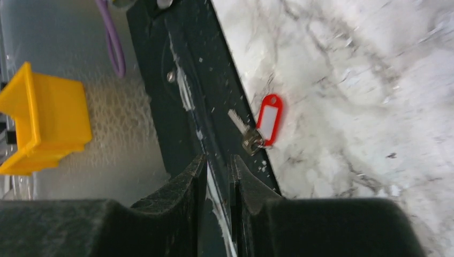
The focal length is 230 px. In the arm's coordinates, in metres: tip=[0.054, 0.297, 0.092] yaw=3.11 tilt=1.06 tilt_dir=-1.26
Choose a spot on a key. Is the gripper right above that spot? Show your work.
Key: at (247, 135)
Going straight down, the gripper lands at: (264, 155)
Offset right in the picture ≈ -0.017 m
Offset up in the picture ≈ 0.019 m
Picture right, in the arm's axes = (cos(yaw), sin(yaw)) = (cos(3.11), sin(3.11)) = (-1.000, 0.032)
Picture up, in the arm's axes = (-sin(yaw), cos(yaw)) = (-0.032, -1.000)
Move = offset right × picture right + offset up × picture up = -0.017 × (-1.000, 0.032) + 0.019 × (-0.032, -1.000) = (0.016, -0.020) m
Goal = tip + move = (0.054, 0.297) + (0.016, -0.020) = (0.070, 0.277) m
Distance to move = √(0.016² + (-0.020)²) = 0.026 m
Lined up (within 0.02 m)? 0.026 ≥ 0.02, so no
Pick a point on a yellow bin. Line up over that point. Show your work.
Yellow bin: at (45, 118)
Going straight down, the gripper lands at: (264, 155)
Offset right in the picture ≈ -0.284 m
Offset up in the picture ≈ 0.048 m
Picture right, in the arm's axes = (cos(yaw), sin(yaw)) = (cos(3.11), sin(3.11)) = (-1.000, 0.032)
Picture up, in the arm's axes = (-sin(yaw), cos(yaw)) = (-0.032, -1.000)
Move = offset right × picture right + offset up × picture up = -0.284 × (-1.000, 0.032) + 0.048 × (-0.032, -1.000) = (0.282, -0.057) m
Goal = tip + move = (0.054, 0.297) + (0.282, -0.057) = (0.336, 0.240) m
Distance to move = √(0.282² + (-0.057)²) = 0.288 m
Lined up before moving (within 0.02 m)? 0.288 ≥ 0.02, so no
